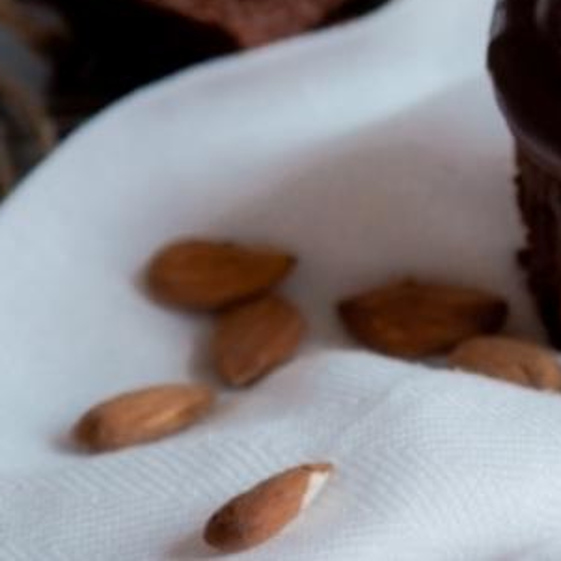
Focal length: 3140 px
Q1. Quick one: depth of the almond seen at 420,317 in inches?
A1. 17.0

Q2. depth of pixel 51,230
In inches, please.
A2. 17.5

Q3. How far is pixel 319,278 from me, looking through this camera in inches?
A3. 17.5

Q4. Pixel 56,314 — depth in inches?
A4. 17.2

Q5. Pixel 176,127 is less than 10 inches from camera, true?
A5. no

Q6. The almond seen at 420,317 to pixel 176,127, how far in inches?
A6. 2.0

